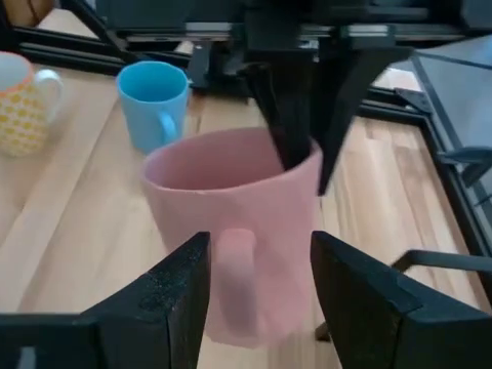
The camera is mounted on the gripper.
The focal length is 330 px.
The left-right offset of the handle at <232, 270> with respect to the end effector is 11 mm left.
